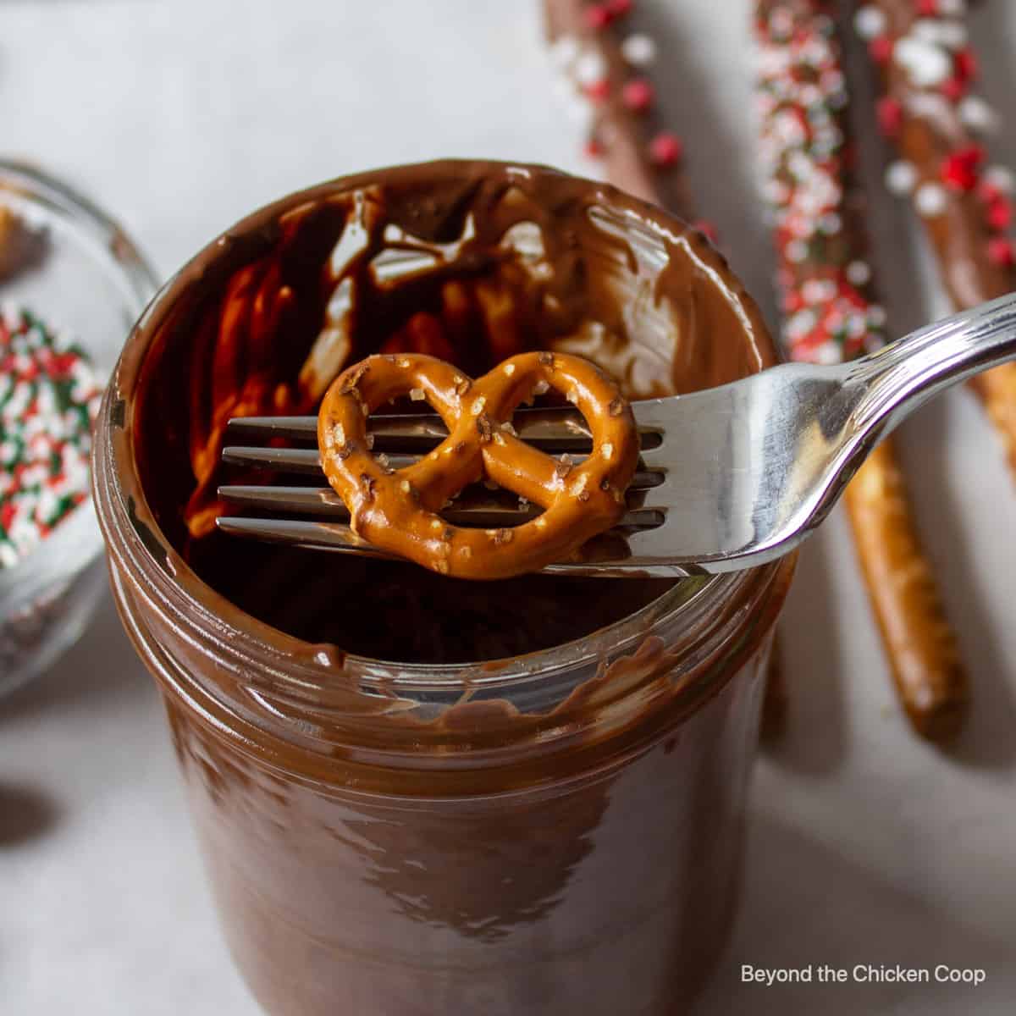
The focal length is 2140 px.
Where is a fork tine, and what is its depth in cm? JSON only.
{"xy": [453, 515], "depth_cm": 25.6}
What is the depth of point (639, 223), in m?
0.285
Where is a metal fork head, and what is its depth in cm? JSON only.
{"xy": [670, 492], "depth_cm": 25.4}
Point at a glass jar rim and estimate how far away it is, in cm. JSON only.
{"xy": [281, 644], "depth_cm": 23.8}
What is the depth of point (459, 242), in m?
0.301
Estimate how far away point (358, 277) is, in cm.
30.4
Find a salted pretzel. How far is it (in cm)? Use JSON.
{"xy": [473, 459], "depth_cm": 25.1}
